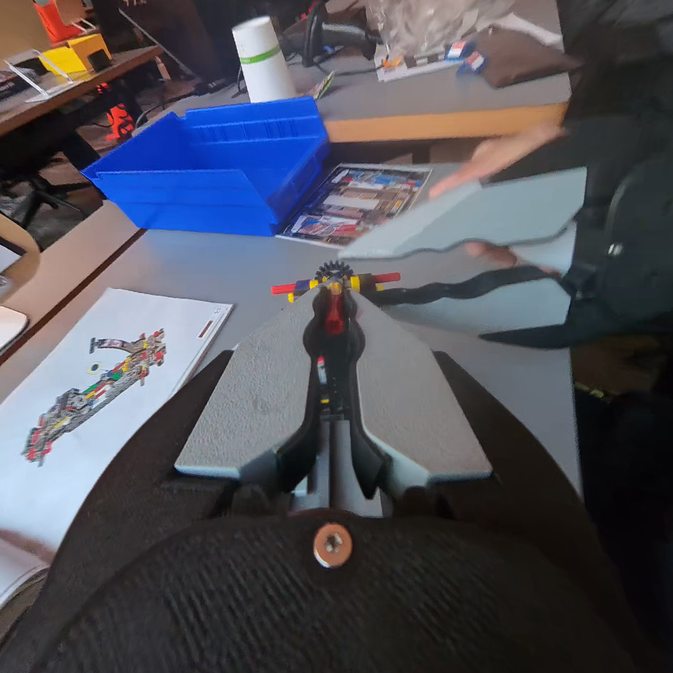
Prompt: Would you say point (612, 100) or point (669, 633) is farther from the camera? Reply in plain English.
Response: Point (612, 100), it's more distant.

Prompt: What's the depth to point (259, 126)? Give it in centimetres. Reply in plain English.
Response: 50.9 centimeters.

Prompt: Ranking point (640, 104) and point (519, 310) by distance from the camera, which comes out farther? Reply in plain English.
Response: Point (640, 104), it's more distant.

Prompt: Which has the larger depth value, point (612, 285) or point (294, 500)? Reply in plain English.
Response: That's point (294, 500).

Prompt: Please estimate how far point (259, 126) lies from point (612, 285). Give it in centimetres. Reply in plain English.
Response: ~54.7 centimeters

